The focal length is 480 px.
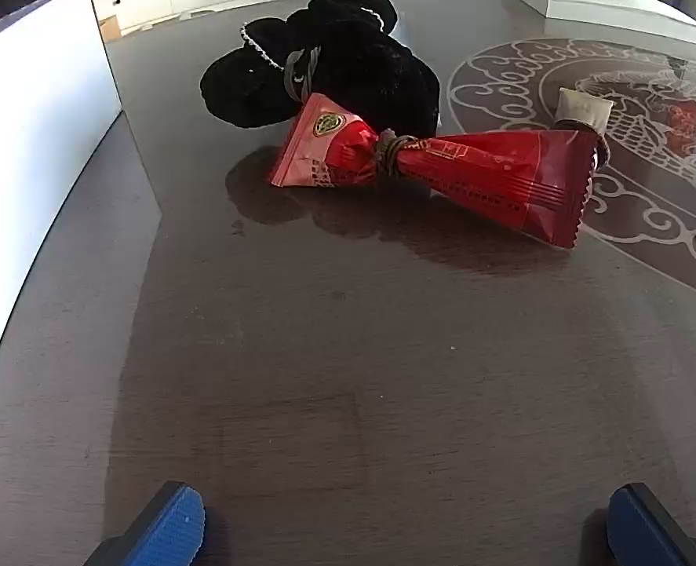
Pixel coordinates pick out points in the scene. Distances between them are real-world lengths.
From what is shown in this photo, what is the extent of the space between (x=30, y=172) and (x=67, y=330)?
3.79 inches

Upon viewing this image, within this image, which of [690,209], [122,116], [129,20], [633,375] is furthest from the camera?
[129,20]

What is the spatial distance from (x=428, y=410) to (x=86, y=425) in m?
0.11

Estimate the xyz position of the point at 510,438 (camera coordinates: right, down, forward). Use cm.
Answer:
(4.3, 4.1, 12.0)

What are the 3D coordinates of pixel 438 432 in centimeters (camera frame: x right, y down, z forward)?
(2.4, 4.0, 12.4)

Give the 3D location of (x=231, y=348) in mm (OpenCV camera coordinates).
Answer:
(-38, 20, 150)

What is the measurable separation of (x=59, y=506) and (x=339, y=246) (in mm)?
131

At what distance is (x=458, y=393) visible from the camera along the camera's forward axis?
0.13m

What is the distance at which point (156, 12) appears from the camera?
2366 millimetres

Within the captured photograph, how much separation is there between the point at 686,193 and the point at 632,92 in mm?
126

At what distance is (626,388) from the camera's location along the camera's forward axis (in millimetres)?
126

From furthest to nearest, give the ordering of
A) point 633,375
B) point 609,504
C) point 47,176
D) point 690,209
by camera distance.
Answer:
point 47,176 > point 690,209 > point 633,375 > point 609,504

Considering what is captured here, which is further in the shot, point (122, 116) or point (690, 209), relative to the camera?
point (122, 116)

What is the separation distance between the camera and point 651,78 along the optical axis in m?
0.30

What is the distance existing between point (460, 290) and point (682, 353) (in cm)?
8.0

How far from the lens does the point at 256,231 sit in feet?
0.62

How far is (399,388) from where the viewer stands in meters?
0.14

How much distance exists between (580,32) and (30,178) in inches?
17.43

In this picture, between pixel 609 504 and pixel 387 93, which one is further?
pixel 387 93

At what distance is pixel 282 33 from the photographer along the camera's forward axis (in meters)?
0.20

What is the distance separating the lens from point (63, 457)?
0.13 metres

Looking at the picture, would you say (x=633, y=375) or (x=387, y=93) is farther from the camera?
(x=387, y=93)

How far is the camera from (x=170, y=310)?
0.541 feet
